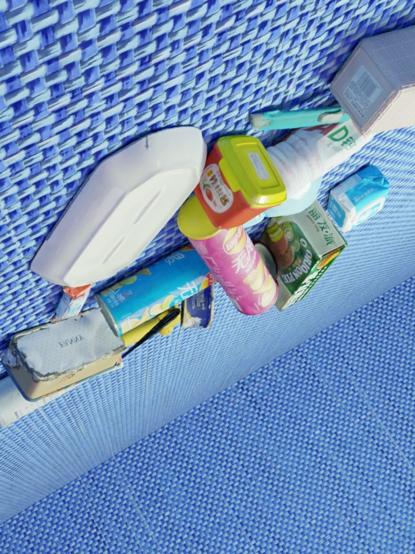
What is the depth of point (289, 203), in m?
0.965
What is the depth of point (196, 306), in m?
1.159
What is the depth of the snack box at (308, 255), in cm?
120.5
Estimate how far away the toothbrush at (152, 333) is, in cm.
121.2
